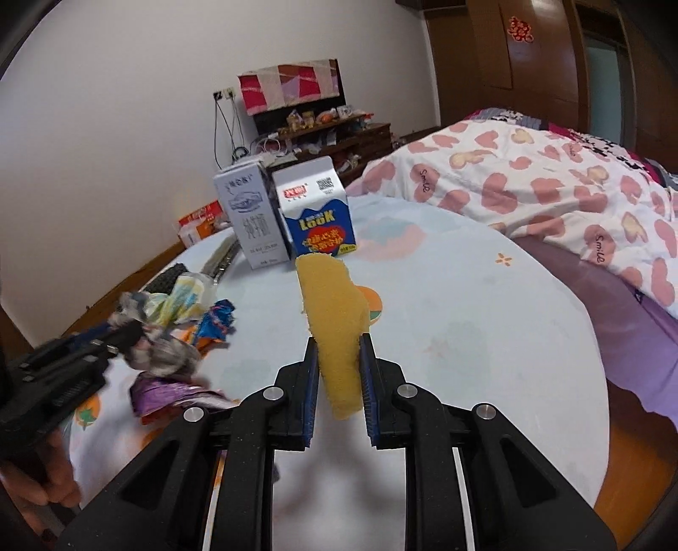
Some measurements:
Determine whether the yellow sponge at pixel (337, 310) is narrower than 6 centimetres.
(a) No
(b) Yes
b
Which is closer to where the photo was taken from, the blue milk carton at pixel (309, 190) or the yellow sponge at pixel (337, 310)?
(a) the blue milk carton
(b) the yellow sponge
b
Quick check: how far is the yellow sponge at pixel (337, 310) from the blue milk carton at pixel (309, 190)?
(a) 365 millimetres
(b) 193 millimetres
b
